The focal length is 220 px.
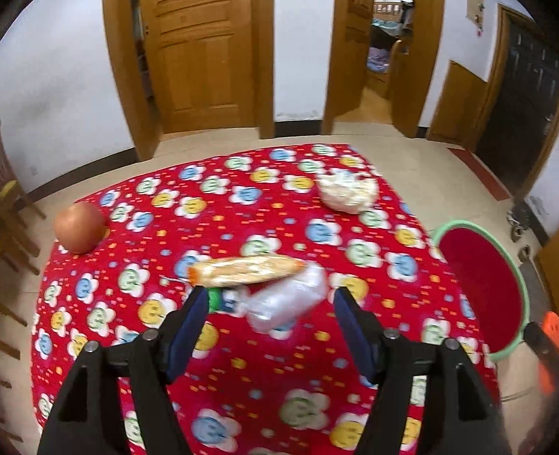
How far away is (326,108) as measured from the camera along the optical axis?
1.381m

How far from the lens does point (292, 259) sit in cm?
17.9

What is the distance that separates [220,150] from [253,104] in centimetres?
42.4

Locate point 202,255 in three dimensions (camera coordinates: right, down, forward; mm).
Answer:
(-81, 29, 222)

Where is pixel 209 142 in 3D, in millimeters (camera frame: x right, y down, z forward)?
(-489, -601, 1441)

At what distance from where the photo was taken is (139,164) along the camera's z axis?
1.310m

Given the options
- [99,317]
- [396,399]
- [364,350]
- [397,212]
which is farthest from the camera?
[397,212]

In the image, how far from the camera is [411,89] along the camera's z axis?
144.7 centimetres

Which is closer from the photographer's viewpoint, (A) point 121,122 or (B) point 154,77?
(A) point 121,122

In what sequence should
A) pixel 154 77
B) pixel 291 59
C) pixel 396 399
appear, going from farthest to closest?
pixel 154 77, pixel 291 59, pixel 396 399

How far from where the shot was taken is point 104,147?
114.4 centimetres

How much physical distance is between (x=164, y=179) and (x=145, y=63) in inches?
64.87

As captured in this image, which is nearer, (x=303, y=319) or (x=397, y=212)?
(x=303, y=319)

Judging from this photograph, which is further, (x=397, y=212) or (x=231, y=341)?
(x=397, y=212)

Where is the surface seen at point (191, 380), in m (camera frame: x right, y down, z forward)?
(-0.072, 0.126, 0.142)

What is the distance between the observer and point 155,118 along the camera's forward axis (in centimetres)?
148.9

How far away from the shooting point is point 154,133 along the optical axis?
4.606 feet

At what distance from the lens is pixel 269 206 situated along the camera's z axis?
269mm

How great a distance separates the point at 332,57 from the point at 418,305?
4.826ft

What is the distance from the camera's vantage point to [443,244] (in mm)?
289

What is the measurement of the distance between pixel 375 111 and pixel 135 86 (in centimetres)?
224.6

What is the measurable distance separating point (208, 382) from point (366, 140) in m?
1.777

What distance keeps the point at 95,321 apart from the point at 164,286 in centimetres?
9.5
